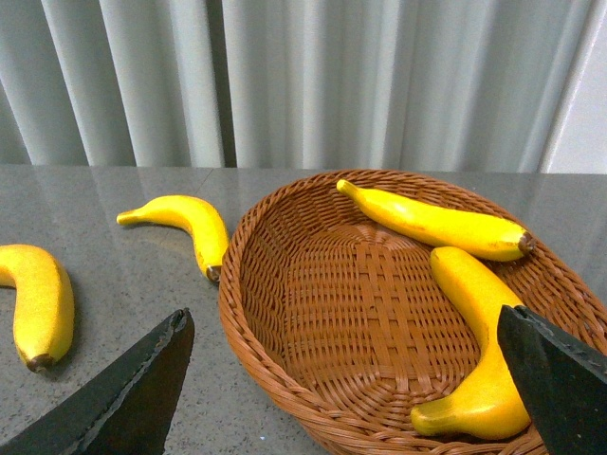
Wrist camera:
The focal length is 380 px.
Teleop here, how wide is the straighter banana at (432,223) so I can set the jaws?
[A] 1.9 cm [B] 4.0 cm [C] 2.7 cm
B
What size is the straighter banana at (432,223) along its longest edge?
[A] 17.8 cm [B] 11.9 cm
A
From the banana basket at (351,284), how far is the straighter banana at (432,223)?
[A] 21.2 cm [B] 10.2 cm
B
